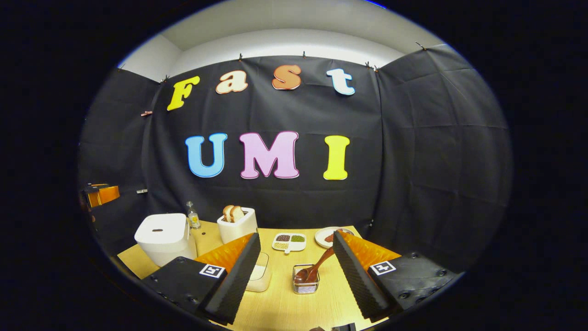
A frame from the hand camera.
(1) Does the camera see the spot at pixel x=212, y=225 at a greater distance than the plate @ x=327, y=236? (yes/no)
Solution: yes
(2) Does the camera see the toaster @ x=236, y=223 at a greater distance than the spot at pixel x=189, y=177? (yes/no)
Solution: no
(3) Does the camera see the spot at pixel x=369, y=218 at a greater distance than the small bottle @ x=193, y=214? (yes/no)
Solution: yes
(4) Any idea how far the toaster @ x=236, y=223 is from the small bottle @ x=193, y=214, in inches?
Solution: I get 14.0 in.
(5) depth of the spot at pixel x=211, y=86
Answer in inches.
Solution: It's about 31.1 in away.
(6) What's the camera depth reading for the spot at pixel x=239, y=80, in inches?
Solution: Somewhere near 32.6 in.
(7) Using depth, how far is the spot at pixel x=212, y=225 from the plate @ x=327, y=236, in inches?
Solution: They're about 27.4 in apart.
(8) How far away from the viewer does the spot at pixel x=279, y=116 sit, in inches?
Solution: Close to 34.3 in.
